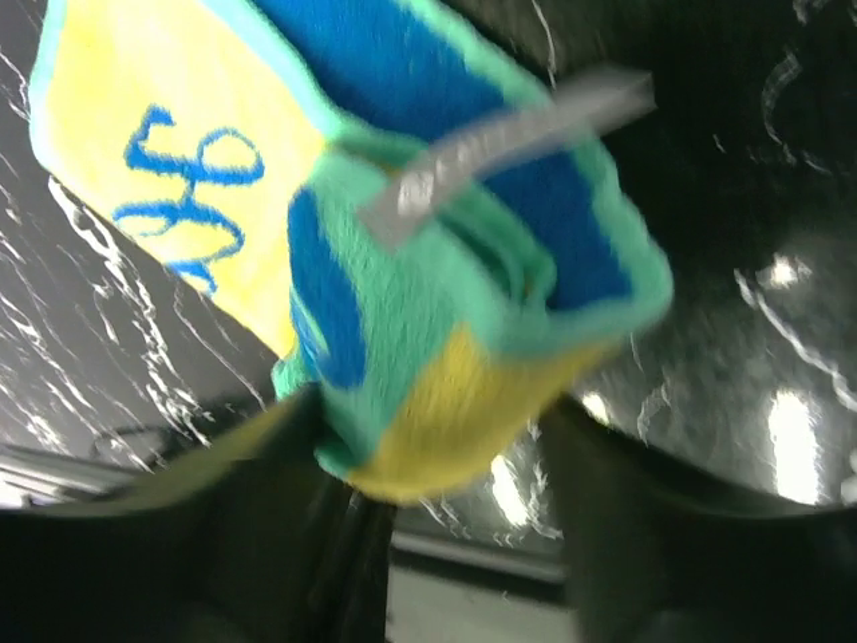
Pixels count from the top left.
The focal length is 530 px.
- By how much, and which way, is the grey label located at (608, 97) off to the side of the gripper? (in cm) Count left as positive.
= -3.9
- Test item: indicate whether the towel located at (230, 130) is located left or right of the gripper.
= left
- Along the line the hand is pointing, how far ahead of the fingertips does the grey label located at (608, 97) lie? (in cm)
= 2.7
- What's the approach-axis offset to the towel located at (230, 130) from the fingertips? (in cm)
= 6.7
